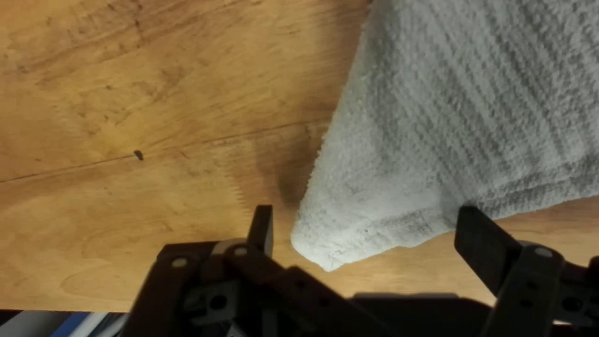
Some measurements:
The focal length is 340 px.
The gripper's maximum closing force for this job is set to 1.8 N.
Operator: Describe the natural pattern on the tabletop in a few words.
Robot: wood grain with dark lines
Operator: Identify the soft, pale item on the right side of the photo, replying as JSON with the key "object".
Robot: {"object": "towel"}
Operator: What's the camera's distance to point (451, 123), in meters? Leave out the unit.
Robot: 0.126
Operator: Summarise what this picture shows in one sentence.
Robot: A black gripper is positioned over a light grey or white towel lying on a wooden surface.
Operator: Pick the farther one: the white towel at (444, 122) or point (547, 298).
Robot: white towel at (444, 122)
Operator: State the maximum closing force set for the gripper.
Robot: 1.8 N
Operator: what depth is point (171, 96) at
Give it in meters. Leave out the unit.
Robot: 0.152
